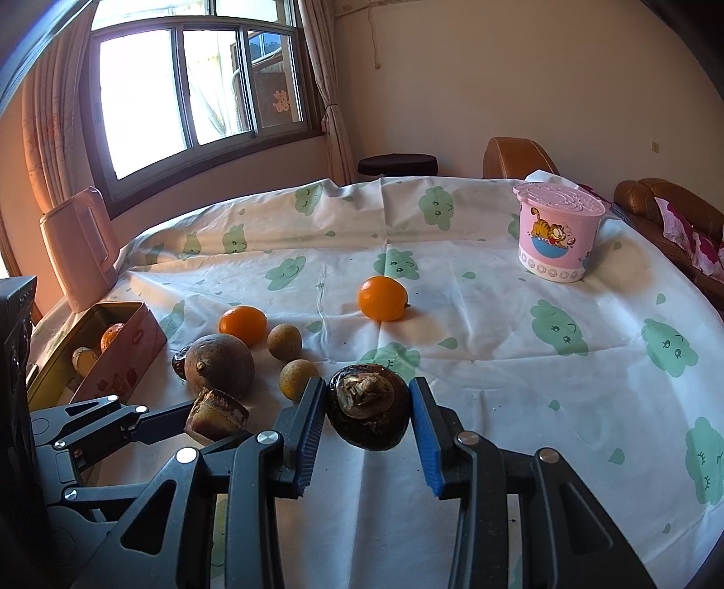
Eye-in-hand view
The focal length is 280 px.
Operator: Viewing this image upside down (turned, not mirrored), which side of the pink cartoon cup is the orange at pixel <380, 297> on, left or right?
Robot: right
Operator: If a robot told to pick up whichever of the orange at pixel <380, 297> or the pink cartoon cup is on the right grabbed the wrong one, which did it grab?
Robot: the orange
